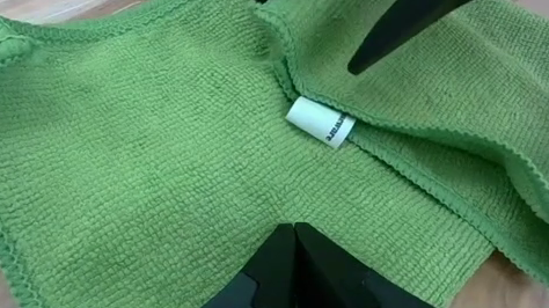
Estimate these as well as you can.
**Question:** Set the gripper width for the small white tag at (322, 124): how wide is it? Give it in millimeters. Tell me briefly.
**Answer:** The true width of the small white tag at (322, 124) is 11 mm.

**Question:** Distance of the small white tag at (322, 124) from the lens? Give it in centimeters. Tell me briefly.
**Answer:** The small white tag at (322, 124) has a depth from the camera of 12.6 cm.

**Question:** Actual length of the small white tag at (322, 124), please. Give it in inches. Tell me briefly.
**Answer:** The overall length of the small white tag at (322, 124) works out to 0.8 in.

